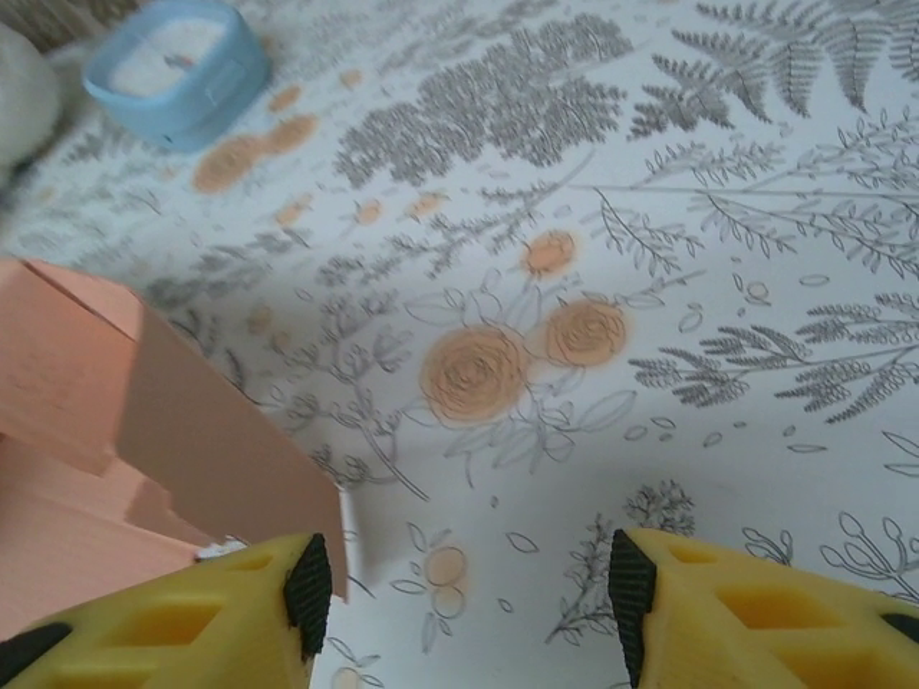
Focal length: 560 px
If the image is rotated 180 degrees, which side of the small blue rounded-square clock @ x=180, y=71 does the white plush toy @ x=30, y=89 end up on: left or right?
Right.
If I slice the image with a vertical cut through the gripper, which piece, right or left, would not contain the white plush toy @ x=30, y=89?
Right.
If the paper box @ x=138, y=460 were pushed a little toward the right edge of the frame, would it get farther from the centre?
No.
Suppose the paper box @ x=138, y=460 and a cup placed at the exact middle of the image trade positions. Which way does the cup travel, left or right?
Left.
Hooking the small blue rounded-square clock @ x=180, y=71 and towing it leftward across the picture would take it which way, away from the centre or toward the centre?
Away from the centre.
